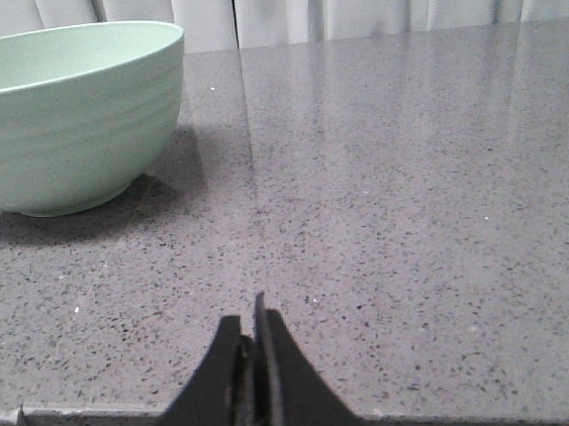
Question: image from the wrist: is it up or down to get on the bowl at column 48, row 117
Answer: up

Question: How far does the bowl sit to either side of the jaws?
Answer: 102 mm left

Question: What advance is still needed to bring the fingertips level with the bowl?
Answer: about 155 mm

